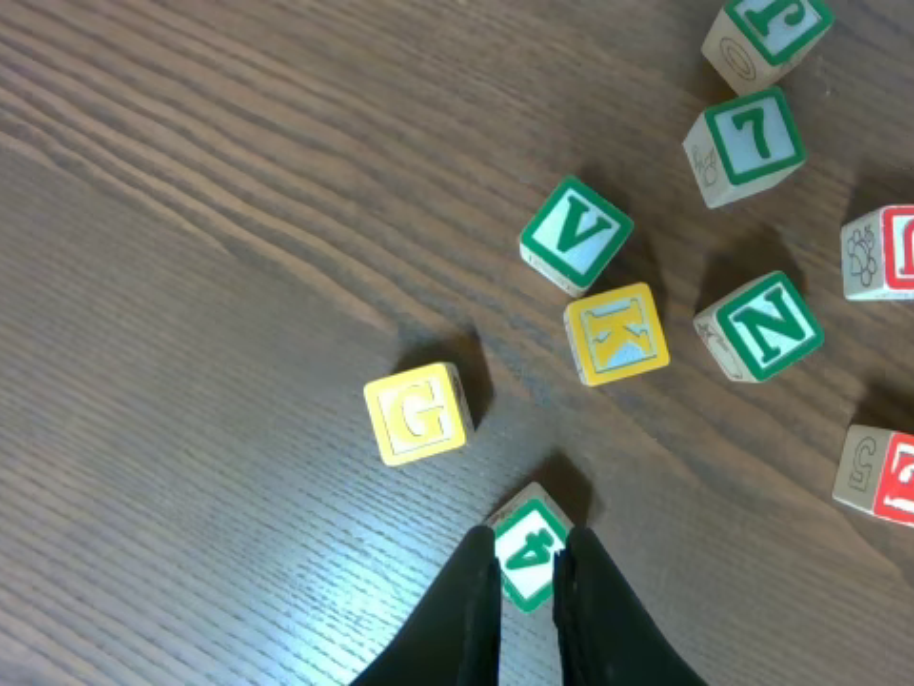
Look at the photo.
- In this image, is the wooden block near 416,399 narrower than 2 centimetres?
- No.
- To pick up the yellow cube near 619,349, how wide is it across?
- 3.1 centimetres.
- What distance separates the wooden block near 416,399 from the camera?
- 21.5 centimetres.
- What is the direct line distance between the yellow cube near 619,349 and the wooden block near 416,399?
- 7.3 centimetres.
